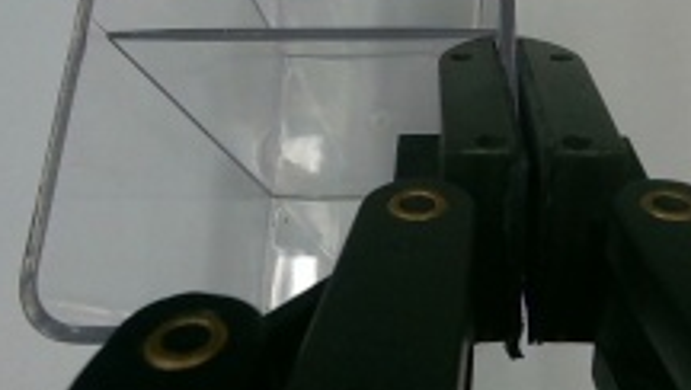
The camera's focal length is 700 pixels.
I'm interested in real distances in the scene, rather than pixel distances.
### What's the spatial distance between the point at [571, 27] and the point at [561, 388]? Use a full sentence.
The point at [561, 388] lies at a distance from the point at [571, 27] of about 11.5 centimetres.

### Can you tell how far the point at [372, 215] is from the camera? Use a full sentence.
In this image, the depth of the point at [372, 215] is roughly 7.4 centimetres.

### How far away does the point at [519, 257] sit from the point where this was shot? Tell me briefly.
The point at [519, 257] is at a depth of 8.4 centimetres.

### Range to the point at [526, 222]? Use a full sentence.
In this image, the depth of the point at [526, 222] is roughly 8.4 centimetres.

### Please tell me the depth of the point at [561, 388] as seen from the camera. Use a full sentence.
From the viewpoint of this photo, the point at [561, 388] is 20.6 centimetres away.

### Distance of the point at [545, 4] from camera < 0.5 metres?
Yes

